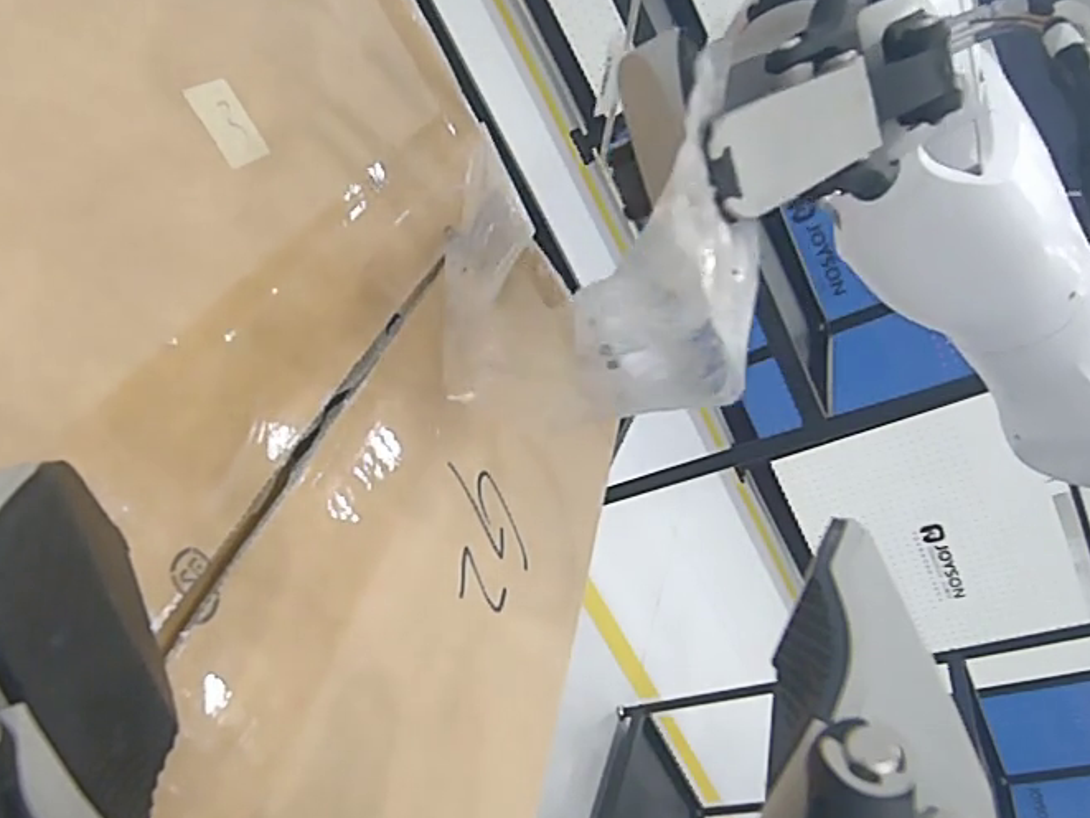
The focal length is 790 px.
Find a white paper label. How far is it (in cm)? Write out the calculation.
Pixel: (215, 103)
Edge pixels: (203, 84), (252, 162)
Size in pixels = sqrt((252 - 203)^2 + (162 - 84)^2) = 92 px
Actual size ≈ 2.1 cm
Depth = focal length * actual size / size in pixels = 790 * 2.1 / 92 = 18.0 cm
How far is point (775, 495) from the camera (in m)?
3.281
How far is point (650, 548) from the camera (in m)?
2.401
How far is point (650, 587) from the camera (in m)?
2.313
